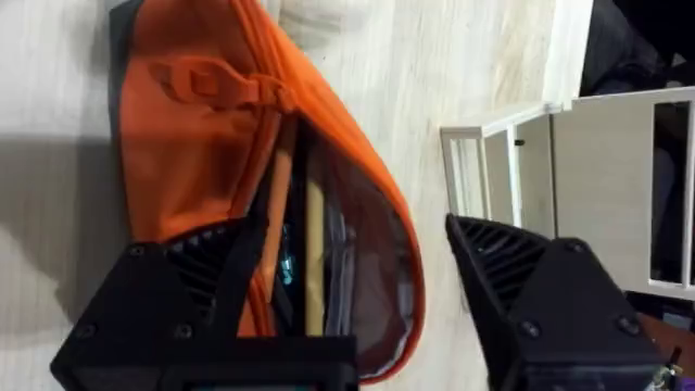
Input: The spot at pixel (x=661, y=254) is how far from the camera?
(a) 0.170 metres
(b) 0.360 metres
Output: b
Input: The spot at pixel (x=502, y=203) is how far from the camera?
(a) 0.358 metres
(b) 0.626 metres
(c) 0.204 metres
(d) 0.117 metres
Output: a
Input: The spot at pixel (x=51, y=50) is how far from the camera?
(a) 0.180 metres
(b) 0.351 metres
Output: a
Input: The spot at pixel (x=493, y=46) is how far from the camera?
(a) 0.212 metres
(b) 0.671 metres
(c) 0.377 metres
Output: c
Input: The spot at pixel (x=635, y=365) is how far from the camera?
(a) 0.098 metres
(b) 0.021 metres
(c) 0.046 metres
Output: a
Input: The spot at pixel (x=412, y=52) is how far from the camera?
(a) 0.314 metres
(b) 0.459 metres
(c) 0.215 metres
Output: a
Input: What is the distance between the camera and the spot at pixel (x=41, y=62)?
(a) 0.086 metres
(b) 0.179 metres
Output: b
